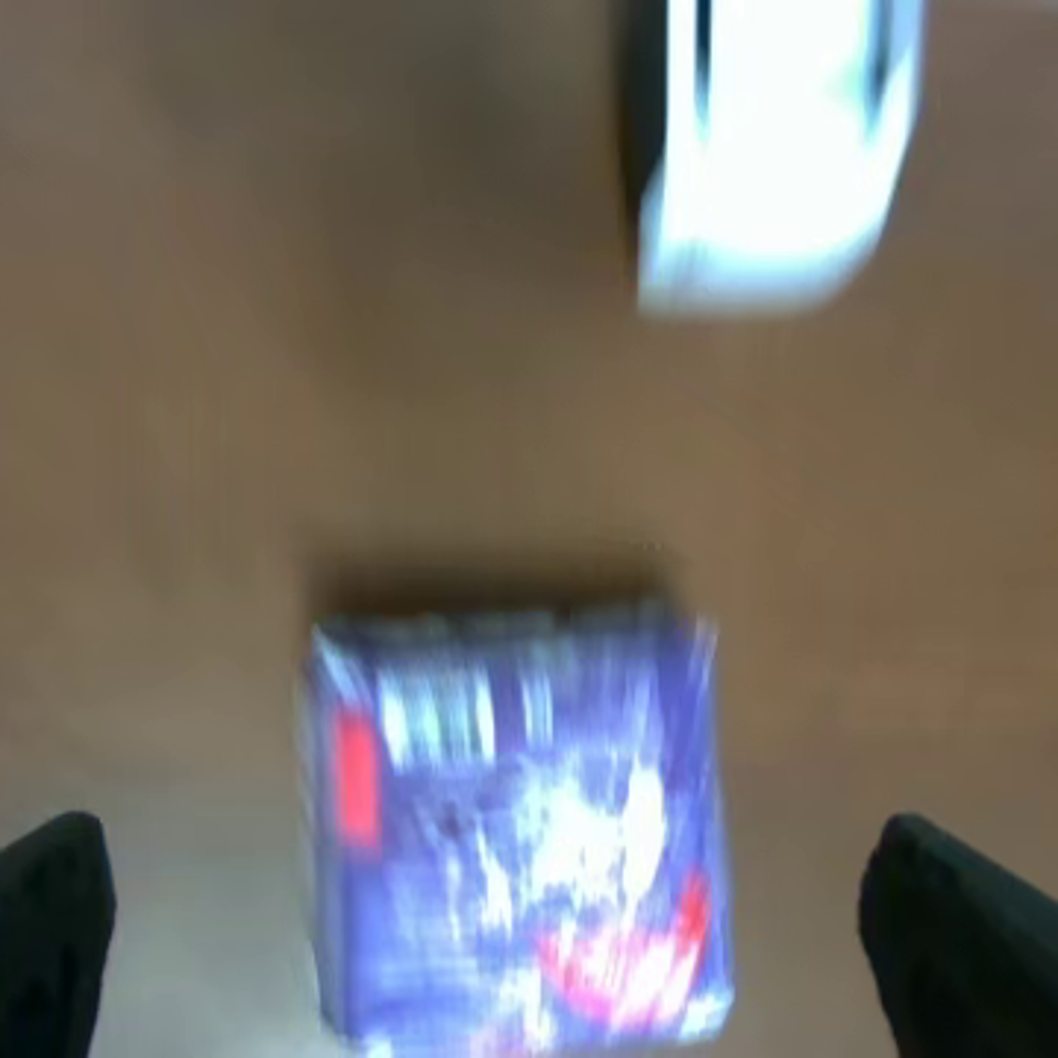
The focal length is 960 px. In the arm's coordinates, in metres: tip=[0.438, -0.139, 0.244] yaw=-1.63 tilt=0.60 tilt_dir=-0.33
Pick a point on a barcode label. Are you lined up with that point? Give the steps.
Barcode label: at (433, 703)
Going straight down, the gripper lands at: (360, 717)
Gap right in the picture ~ 0.022 m
Gap up in the picture ~ 0.004 m
Picture right, in the arm's axes = (cos(yaw), sin(yaw)) = (cos(-1.63), sin(-1.63)) = (-0.059, -0.998)
Picture up, in the arm's axes = (-sin(yaw), cos(yaw)) = (0.998, -0.059)
Move = gap right * picture right + gap up * picture up = 0.022 * (-0.059, -0.998) + 0.004 * (0.998, -0.059) = (0.003, -0.022) m
Goal = tip + move = (0.438, -0.139) + (0.003, -0.022) = (0.441, -0.161) m
Distance to move = sqrt(0.003**2 + (-0.022)**2) = 0.022 m
Lined up (within 0.02 m)? 0.022 >= 0.02, so no
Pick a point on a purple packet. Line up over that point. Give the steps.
Purple packet: at (512, 733)
Going straight down, the gripper lands at: (360, 717)
Gap right in the picture ~ 0.046 m
Gap up in the picture ~ -0.004 m
Picture right, in the arm's axes = (cos(yaw), sin(yaw)) = (cos(-1.63), sin(-1.63)) = (-0.059, -0.998)
Picture up, in the arm's axes = (-sin(yaw), cos(yaw)) = (0.998, -0.059)
Move = gap right * picture right + gap up * picture up = 0.046 * (-0.059, -0.998) + (-0.004) * (0.998, -0.059) = (-0.007, -0.046) m
Goal = tip + move = (0.438, -0.139) + (-0.007, -0.046) = (0.431, -0.185) m
Distance to move = sqrt((-0.007)**2 + (-0.046)**2) = 0.047 m
Lined up to begin with (within 0.02 m)? 0.047 >= 0.02, so no
